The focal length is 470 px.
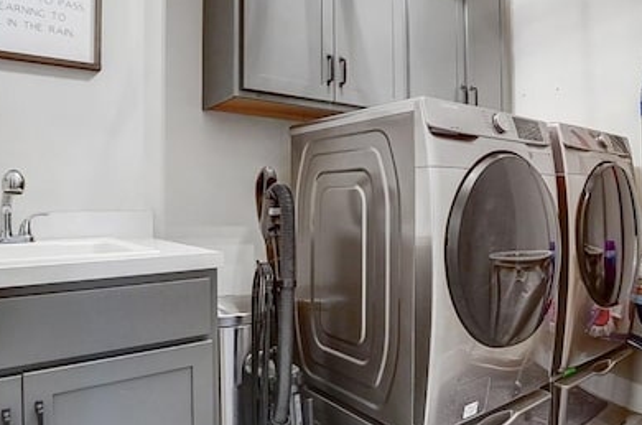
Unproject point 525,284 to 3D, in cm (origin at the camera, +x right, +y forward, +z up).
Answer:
(75, 171, -26)

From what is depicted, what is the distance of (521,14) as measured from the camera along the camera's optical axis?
3.02 m

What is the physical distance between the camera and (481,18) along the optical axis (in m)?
2.71

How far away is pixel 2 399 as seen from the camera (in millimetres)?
1106

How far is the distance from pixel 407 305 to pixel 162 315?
744 millimetres

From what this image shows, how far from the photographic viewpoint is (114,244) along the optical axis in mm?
1673

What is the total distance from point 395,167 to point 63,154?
1.24m

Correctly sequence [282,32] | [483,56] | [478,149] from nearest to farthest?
[478,149]
[282,32]
[483,56]

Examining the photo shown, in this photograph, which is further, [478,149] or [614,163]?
[614,163]

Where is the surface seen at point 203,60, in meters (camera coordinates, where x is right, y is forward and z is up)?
(-0.51, 2.05, 0.67)

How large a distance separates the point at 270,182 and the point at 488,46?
1829 millimetres

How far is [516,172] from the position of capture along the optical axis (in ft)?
5.60

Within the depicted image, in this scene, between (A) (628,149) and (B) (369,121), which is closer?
(B) (369,121)

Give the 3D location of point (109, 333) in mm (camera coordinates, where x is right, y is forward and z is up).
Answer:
(-546, 1239, -311)

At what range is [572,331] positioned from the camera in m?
2.01

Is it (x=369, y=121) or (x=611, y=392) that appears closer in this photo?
(x=369, y=121)

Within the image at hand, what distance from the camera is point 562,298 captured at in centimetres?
197

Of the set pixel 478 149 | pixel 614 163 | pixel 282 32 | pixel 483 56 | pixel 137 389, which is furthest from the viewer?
pixel 483 56

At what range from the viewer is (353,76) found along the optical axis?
211 cm

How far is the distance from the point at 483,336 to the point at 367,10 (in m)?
1.50

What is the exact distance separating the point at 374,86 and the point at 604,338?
162cm

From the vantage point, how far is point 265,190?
5.38ft

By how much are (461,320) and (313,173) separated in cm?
83
